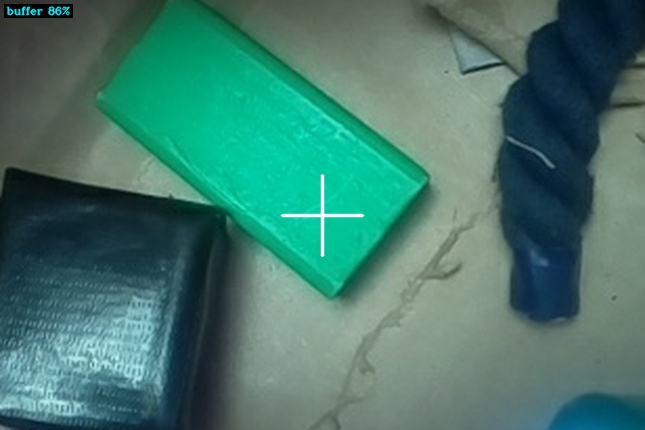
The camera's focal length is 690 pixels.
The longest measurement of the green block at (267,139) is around 0.061 meters.
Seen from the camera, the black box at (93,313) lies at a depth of 0.122 meters.
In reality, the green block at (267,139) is 0.029 meters wide.
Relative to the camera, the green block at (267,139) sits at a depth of 0.129 meters.
